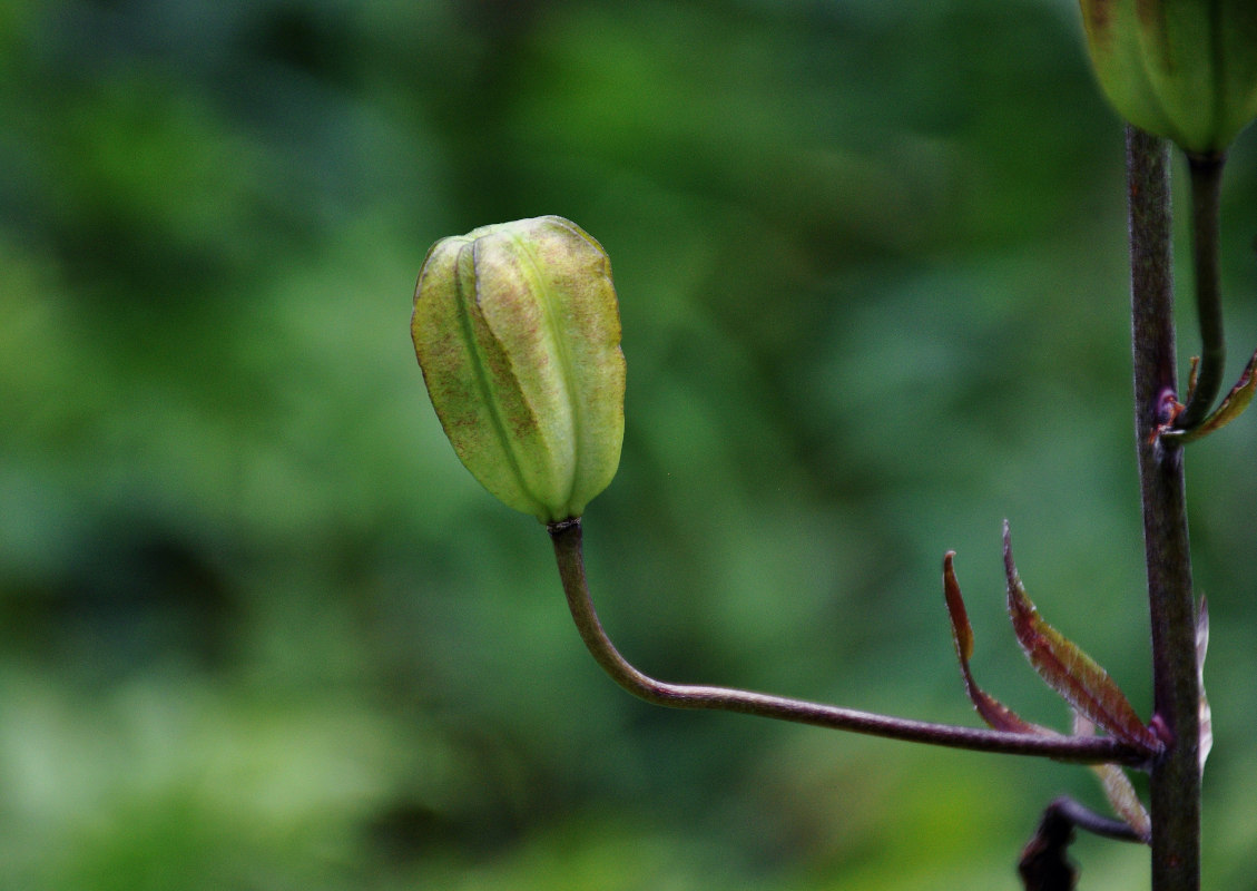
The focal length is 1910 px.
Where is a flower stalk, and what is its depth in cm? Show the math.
Location: (793, 705)
Endpoints: (572, 615), (1140, 765)
Size in the image = sqrt((1140 - 572)**2 + (765 - 615)**2) = 587 px
True size ~ 6.6 cm
Depth = focal length * true size / size in the image = 1910 * 6.6 / 587 = 21.5 cm
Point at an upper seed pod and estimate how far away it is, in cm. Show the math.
Location: (524, 360)
Endpoints: (497, 226), (557, 520)
Size in the image = sqrt((557 - 497)**2 + (520 - 226)**2) = 300 px
True size ~ 3.4 cm
Depth = focal length * true size / size in the image = 1910 * 3.4 / 300 = 21.6 cm
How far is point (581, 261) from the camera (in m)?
0.217
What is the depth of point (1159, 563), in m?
0.217
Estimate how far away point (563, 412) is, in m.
0.222
